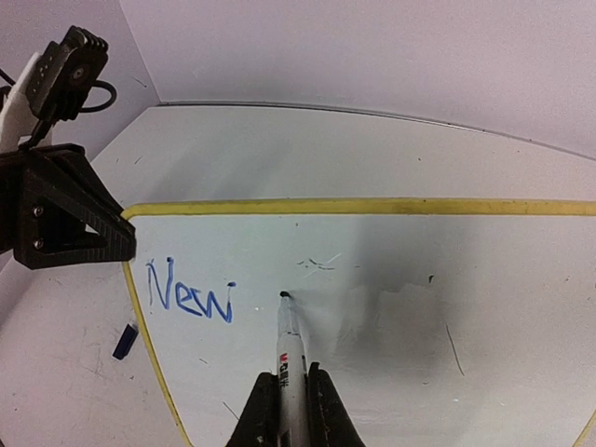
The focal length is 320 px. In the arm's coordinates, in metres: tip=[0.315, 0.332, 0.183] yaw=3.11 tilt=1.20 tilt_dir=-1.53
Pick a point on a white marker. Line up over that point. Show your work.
White marker: pixel (291, 346)
Spot straight below the gripper: (334, 434)
Gap right in the image ≈ -0.004 m
Gap up in the image ≈ 0.016 m
Image right, in the arm's axes = (cos(yaw), sin(yaw)) = (cos(3.11), sin(3.11)) = (-1.000, 0.032)
Image up, in the arm's axes = (-sin(yaw), cos(yaw)) = (-0.032, -1.000)
Move = gap right · image right + gap up · image up = -0.004 · (-1.000, 0.032) + 0.016 · (-0.032, -1.000) = (0.003, -0.016) m
New position = tip + move = (0.315, 0.332) + (0.003, -0.016) = (0.318, 0.316) m
Length of the move = √(0.003² + (-0.016)²) = 0.016 m
Lined up already (within 0.02 m)? 0.016 < 0.02, so yes
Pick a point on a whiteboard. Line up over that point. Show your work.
Whiteboard: pixel (450, 325)
Spot straight below the gripper: (334, 434)
Gap right in the image ≈ 0.064 m
Gap up in the image ≈ 0.028 m
Image right, in the arm's axes = (cos(yaw), sin(yaw)) = (cos(3.11), sin(3.11)) = (-1.000, 0.032)
Image up, in the arm's axes = (-sin(yaw), cos(yaw)) = (-0.032, -1.000)
Move = gap right · image right + gap up · image up = 0.064 · (-1.000, 0.032) + 0.028 · (-0.032, -1.000) = (-0.065, -0.026) m
New position = tip + move = (0.315, 0.332) + (-0.065, -0.026) = (0.250, 0.306) m
Length of the move = √((-0.065)² + (-0.026)²) = 0.070 m
Lined up already (within 0.02 m)? 0.070 ≥ 0.02, so no
